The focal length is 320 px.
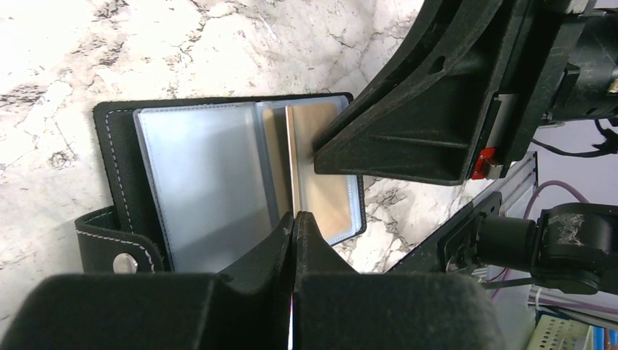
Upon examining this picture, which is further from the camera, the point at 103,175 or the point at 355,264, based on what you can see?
the point at 355,264

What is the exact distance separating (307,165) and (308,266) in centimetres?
11.3

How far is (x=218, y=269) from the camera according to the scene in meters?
0.154

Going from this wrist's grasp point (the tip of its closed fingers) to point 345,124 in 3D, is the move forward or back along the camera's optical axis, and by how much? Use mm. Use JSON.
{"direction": "forward", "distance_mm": 30}

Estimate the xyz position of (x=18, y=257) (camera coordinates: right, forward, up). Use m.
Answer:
(-0.105, 0.112, -0.028)

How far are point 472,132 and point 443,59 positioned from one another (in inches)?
1.51

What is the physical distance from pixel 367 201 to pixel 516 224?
226 mm

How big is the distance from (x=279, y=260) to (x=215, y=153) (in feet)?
0.271

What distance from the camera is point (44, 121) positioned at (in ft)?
0.379

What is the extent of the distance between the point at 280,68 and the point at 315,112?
0.033 meters

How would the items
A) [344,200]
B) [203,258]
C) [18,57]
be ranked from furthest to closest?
[344,200] → [203,258] → [18,57]

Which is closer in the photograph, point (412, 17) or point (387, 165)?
point (387, 165)

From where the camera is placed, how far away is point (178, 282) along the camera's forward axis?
33mm

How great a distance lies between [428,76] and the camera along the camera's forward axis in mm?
143

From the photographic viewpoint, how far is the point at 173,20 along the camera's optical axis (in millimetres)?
145

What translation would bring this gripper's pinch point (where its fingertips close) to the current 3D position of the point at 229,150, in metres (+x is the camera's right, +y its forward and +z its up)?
(-0.034, 0.008, 0.033)

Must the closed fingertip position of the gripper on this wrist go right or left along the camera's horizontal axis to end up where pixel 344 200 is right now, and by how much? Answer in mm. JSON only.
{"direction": "right", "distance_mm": 29}

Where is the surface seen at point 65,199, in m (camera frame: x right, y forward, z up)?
(-0.095, 0.121, -0.008)

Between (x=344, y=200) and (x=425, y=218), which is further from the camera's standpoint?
(x=425, y=218)

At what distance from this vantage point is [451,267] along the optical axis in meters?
0.351

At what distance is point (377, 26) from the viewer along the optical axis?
0.832ft

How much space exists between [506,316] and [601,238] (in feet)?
0.955

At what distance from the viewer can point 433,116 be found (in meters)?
0.161

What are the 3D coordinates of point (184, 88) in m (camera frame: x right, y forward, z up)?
(-0.061, 0.150, 0.043)

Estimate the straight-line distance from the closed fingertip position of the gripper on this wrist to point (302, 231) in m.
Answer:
0.036

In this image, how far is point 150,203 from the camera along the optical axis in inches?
5.15

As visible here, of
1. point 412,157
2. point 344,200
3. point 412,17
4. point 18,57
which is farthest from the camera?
point 412,17
